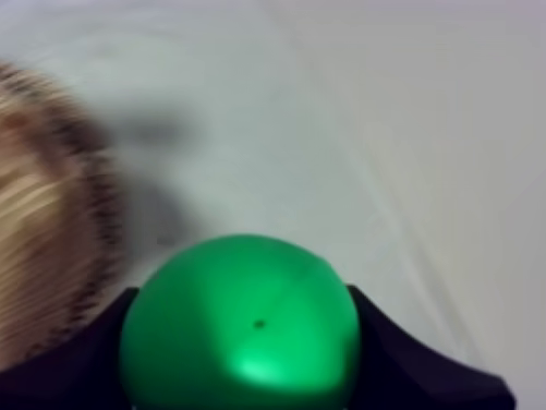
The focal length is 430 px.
> Please verify whether the lens is less than 0.5 meters from the surface at column 393, row 106. (yes/no)
Yes
> Need depth of the surface at column 11, row 299 from the camera.
Roughly 0.310 meters
> distance from camera to the surface at column 361, row 193?
Roughly 0.485 meters
> How far off is the surface at column 120, row 27 from whoever took this picture?
Roughly 0.373 meters
